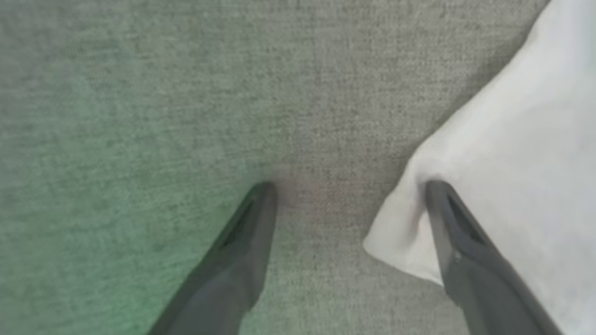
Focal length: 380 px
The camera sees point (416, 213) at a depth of 10.2 cm.
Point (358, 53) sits 8.6 cm from the camera.
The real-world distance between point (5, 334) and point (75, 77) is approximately 7.0 cm.
